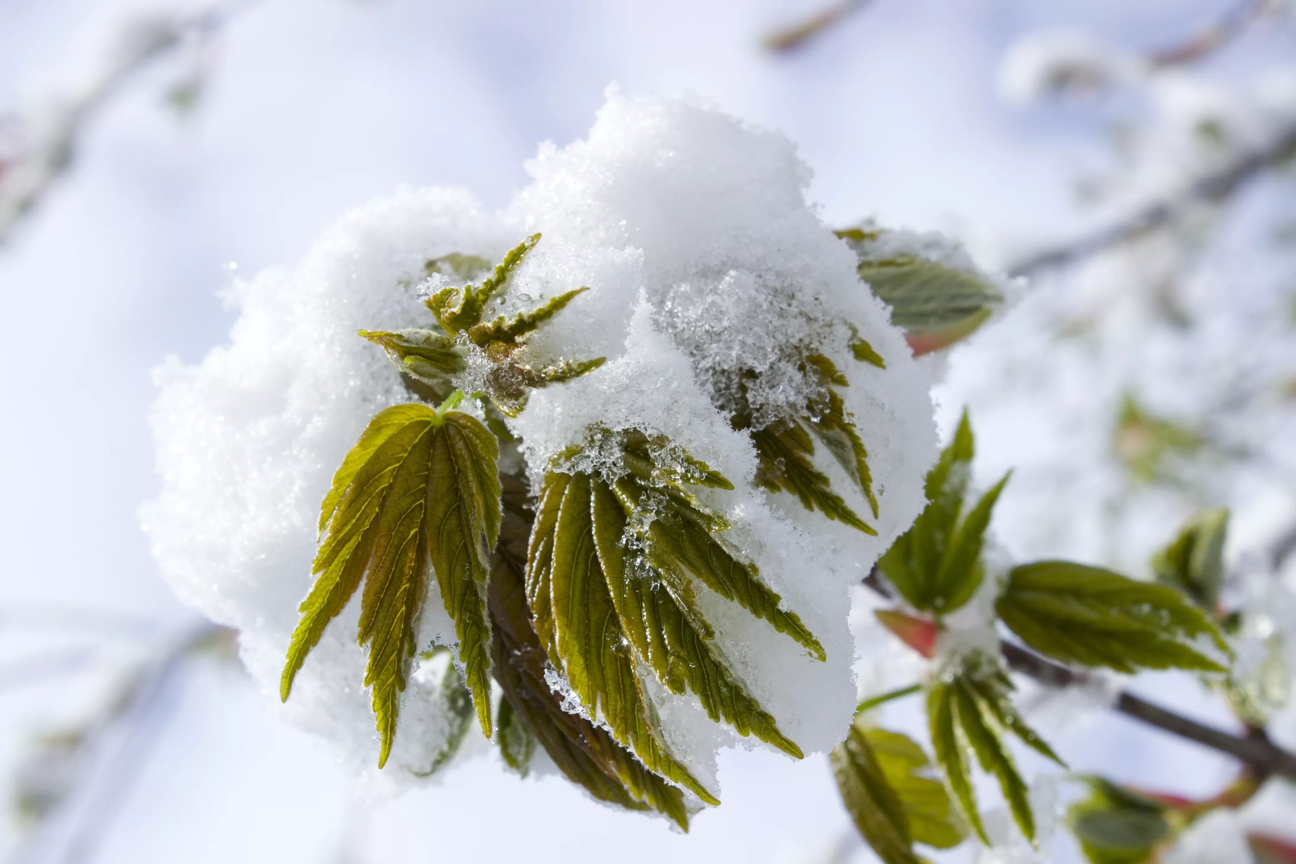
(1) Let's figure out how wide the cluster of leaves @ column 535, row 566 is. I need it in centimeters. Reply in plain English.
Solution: The cluster of leaves @ column 535, row 566 is approximately 7.4 centimeters in width.
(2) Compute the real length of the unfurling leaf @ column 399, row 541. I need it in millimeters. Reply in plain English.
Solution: In real life, the unfurling leaf @ column 399, row 541 is about 46 millimeters long.
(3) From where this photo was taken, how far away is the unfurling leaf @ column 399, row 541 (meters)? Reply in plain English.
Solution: The estimated depth of the unfurling leaf @ column 399, row 541 from the camera is 0.139 meters.
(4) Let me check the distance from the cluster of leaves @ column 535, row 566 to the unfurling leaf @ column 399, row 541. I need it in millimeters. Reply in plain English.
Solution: The estimated distance from the unfurling leaf @ column 399, row 541 to the cluster of leaves @ column 535, row 566 is 19 millimeters.
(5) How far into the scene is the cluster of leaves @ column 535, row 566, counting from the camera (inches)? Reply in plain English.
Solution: The distance from the camera to the cluster of leaves @ column 535, row 566 is 5.3 inches.
